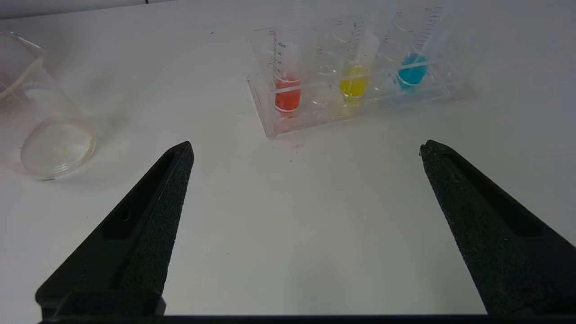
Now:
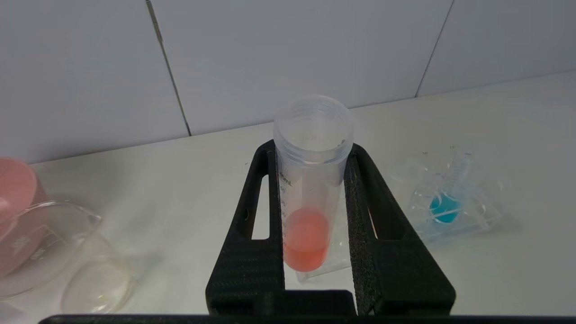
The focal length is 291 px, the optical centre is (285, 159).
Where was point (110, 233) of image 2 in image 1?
[65, 96]
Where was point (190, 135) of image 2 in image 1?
[146, 2]
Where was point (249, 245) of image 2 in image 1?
on the gripper
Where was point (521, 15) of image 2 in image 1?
out of view
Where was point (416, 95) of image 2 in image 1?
out of view
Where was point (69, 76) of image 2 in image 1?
out of view
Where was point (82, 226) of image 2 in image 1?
[31, 89]
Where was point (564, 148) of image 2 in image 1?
[533, 28]
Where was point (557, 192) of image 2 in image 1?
[518, 67]
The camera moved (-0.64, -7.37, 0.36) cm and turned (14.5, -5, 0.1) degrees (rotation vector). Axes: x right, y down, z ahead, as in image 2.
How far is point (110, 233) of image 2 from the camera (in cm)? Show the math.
Match in image 1: (65, 96)
Lens distortion: small
Corrected for the turn = (65, 96) rotated by (-14.5, 5, -0.1) degrees = (106, 172)
Parallax in y = 172 - 233 = -61 px
Pixels from centre = 172 - 159 = 13 px
Depth = (focal length * move down - pixels from centre * move ahead) / parallax = (291 * (-7.37) - 13 * 0.36) / (-61) = (-2144.67 - 4.68) / (-61) = -2149.35 / (-61) = 35.2 cm
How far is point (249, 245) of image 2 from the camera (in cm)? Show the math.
Match in image 1: it moves with the camera, so can't triangulate
Estimated depth ≈ 7.8 cm
